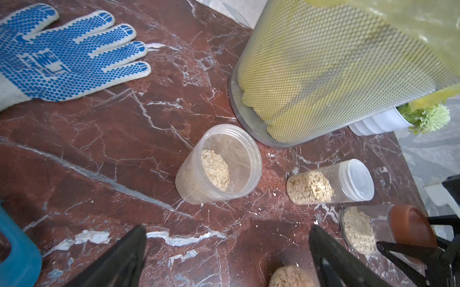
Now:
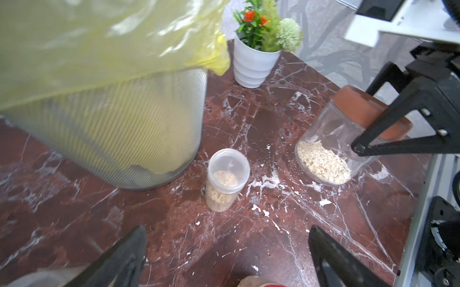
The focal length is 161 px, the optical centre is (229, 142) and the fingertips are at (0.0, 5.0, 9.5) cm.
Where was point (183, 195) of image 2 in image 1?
[273, 165]
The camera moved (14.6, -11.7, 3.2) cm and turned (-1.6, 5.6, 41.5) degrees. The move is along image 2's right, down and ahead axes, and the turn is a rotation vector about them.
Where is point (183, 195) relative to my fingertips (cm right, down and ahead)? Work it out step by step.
In image 1: (273, 165)
Lens distortion: small
With the camera's turn undone = (273, 165) rotated by (1.6, -5.6, -41.5) degrees = (260, 132)
Disparity in x = 260 - 183 = 77 px
Pixels from centre = 260 - 229 = 31 px
Depth = (focal length * move right - pixels from centre * move ahead) / disparity = (161 * 14.6 - 31 * 3.2) / 77 = (2350.6 - 99.2) / 77 = 2251.4 / 77 = 29.2 cm
Right of the camera: about -8.2 cm
Down from the camera: about 9.0 cm
Offset = (right, down, depth) - fingertips = (-8.2, 9.0, 29.2) - (0.0, 5.0, 9.5) = (-8.2, 4.0, 19.7) cm
If I closed now, would that point be between the fingertips? no
